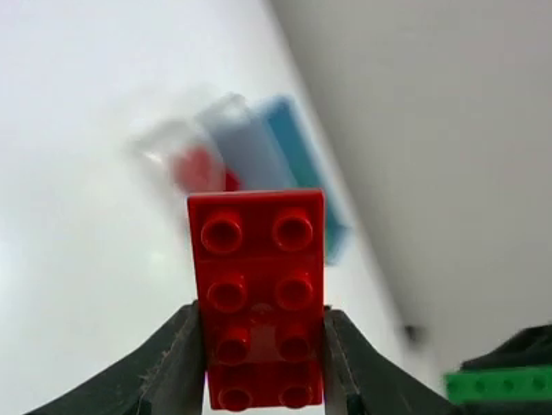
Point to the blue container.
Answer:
(291,155)

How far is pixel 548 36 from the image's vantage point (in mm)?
685

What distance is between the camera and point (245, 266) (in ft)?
0.446

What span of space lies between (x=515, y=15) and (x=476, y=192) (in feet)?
0.792

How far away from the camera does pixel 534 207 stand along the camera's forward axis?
0.768 m

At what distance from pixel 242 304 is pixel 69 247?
27.6 cm

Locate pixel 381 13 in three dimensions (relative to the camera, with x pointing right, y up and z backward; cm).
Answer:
(14.4, 26.2, -75.1)

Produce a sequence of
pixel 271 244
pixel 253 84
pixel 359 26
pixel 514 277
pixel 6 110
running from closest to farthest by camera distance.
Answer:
1. pixel 271 244
2. pixel 6 110
3. pixel 253 84
4. pixel 359 26
5. pixel 514 277

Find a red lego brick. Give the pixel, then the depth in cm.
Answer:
(256, 292), 13.8 cm

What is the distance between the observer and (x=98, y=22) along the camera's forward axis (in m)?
0.459

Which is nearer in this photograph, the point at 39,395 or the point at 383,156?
the point at 39,395

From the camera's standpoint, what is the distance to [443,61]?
743mm

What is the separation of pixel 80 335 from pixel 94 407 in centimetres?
30.8

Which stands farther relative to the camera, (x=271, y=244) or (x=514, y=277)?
(x=514, y=277)

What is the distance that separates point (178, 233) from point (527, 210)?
54.1cm

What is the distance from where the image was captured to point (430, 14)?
728mm

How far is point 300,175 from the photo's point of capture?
1.965ft

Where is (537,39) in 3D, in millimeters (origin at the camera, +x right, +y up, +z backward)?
(332, 212, -691)

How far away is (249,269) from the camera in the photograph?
13.6cm
